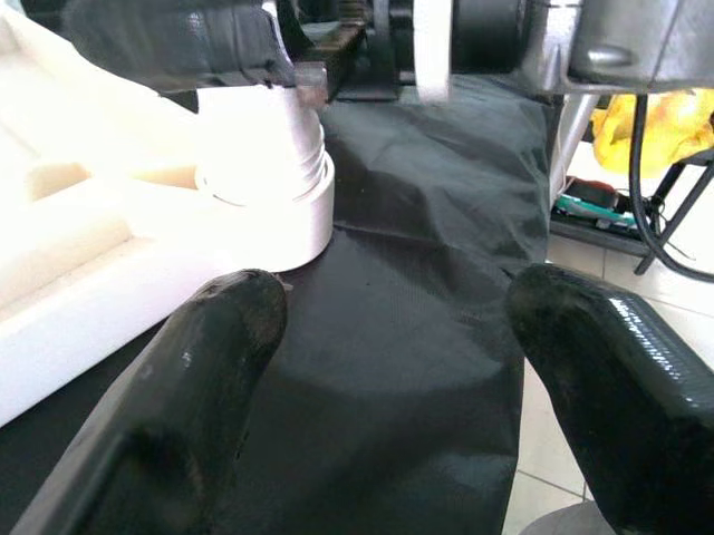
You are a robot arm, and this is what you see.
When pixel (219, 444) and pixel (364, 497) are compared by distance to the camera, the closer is pixel (219, 444).
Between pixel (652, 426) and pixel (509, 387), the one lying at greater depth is pixel (509, 387).
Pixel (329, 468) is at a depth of 14.1 cm.
